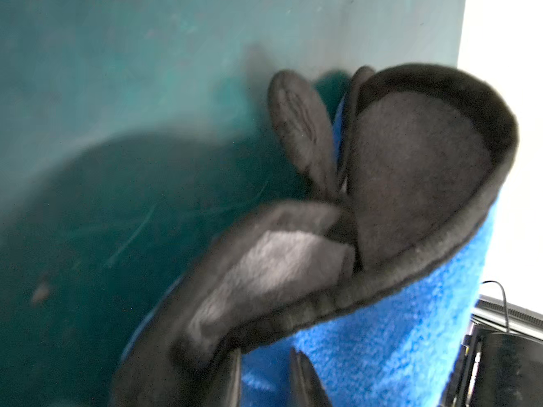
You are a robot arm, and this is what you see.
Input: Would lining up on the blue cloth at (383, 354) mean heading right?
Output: yes
